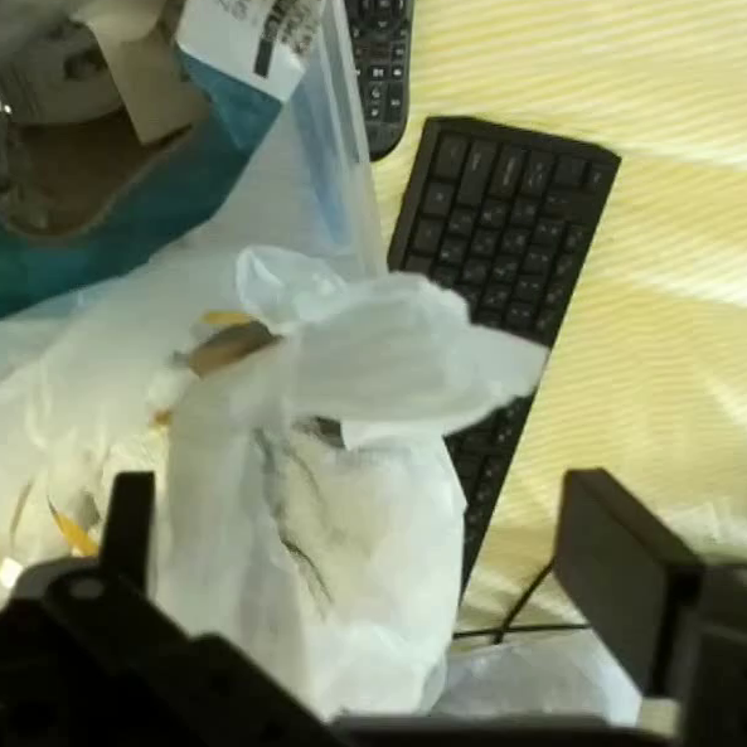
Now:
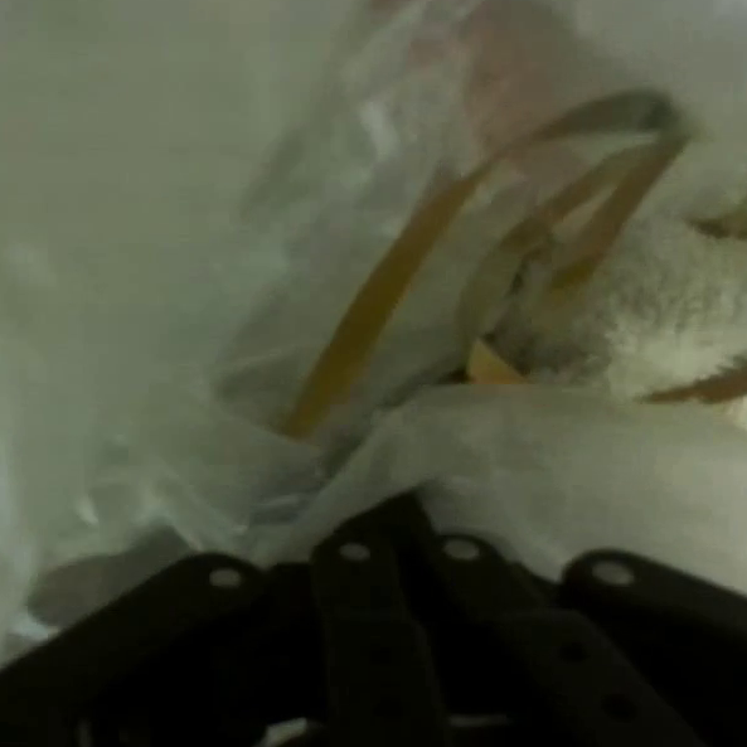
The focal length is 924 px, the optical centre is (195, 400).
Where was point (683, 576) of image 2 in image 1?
on the gripper
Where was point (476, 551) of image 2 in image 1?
on the gripper
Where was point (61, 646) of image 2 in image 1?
on the gripper
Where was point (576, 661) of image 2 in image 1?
on the gripper
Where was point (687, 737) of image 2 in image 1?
on the gripper
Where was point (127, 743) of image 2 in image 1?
on the gripper
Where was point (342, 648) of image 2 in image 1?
on the gripper
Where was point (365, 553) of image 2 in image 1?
on the gripper
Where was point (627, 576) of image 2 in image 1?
on the gripper
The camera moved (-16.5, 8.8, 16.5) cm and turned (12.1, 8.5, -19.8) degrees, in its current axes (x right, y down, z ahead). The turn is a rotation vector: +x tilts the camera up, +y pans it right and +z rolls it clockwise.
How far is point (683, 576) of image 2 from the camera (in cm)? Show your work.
Same point in image 1: it moves with the camera, so can't triangulate
Depth by eye ≈ 12.0 cm
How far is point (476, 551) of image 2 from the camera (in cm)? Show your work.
Same point in image 1: it moves with the camera, so can't triangulate
Depth by eye ≈ 12.8 cm
